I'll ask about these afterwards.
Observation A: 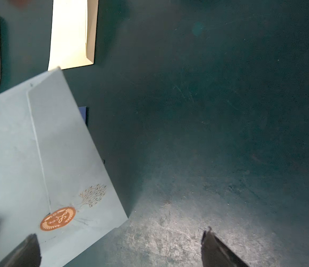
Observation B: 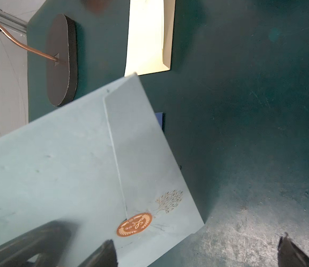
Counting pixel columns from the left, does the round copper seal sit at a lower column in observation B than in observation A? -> no
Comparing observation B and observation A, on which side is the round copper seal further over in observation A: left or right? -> left
